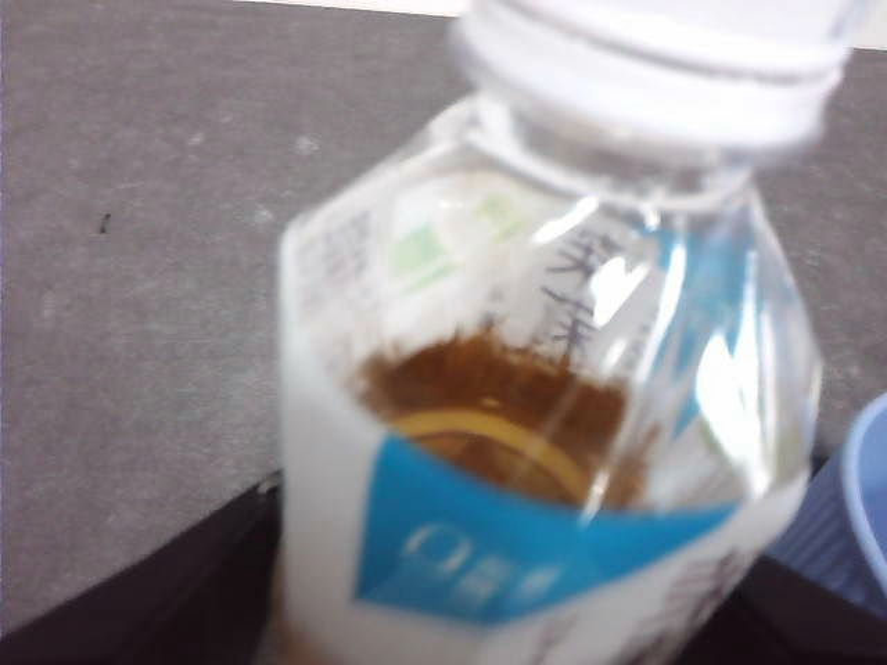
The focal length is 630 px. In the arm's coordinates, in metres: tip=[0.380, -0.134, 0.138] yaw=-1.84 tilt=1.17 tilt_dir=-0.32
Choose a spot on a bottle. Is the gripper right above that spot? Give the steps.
Bottle: at (501, 394)
Spot straight below the gripper: (458, 484)
Error right in the image ≈ 0.023 m
Error up in the image ≈ 0.081 m
Image right, in the arm's axes = (cos(yaw), sin(yaw)) = (cos(-1.84), sin(-1.84)) = (-0.266, -0.964)
Image up, in the arm's axes = (-sin(yaw), cos(yaw)) = (0.964, -0.266)
Move = error right × image right + error up × image up = 0.023 × (-0.266, -0.964) + 0.081 × (0.964, -0.266) = (0.072, -0.044) m
Target = tip + move = (0.380, -0.134) + (0.072, -0.044) = (0.452, -0.178) m
Distance to move = √(0.072² + (-0.044)²) = 0.084 m
Lined up (within 0.02 m)? 0.084 ≥ 0.02, so no
